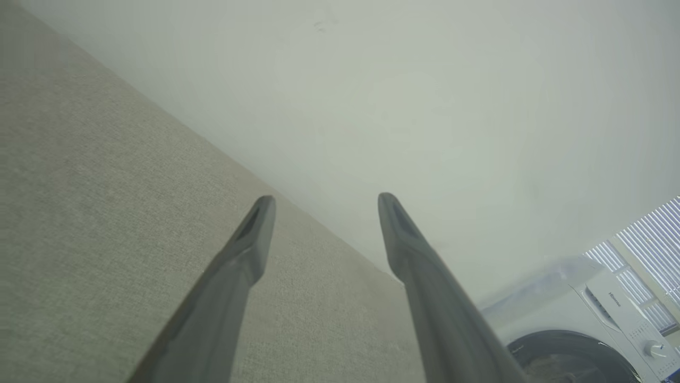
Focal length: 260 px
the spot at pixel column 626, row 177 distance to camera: 79.3 cm
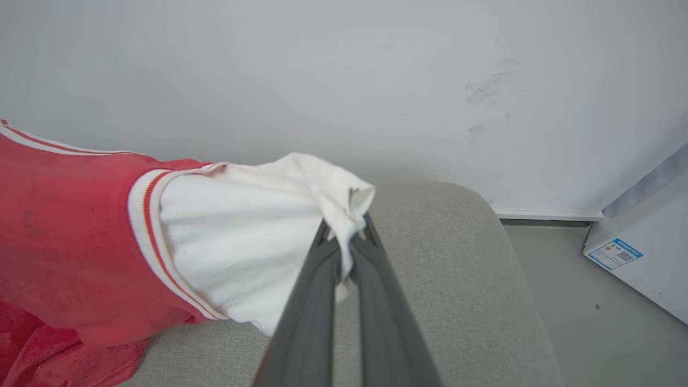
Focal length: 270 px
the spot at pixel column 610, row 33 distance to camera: 42.5 cm
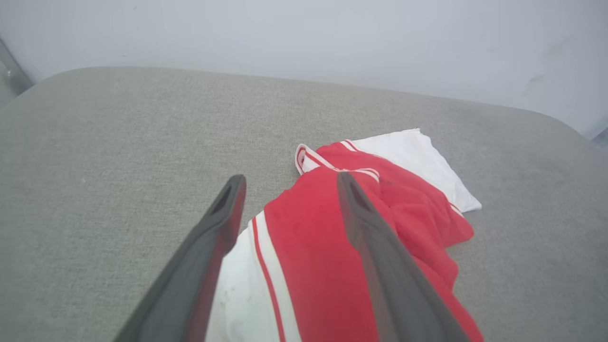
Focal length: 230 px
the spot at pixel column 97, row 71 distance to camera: 37.3 cm
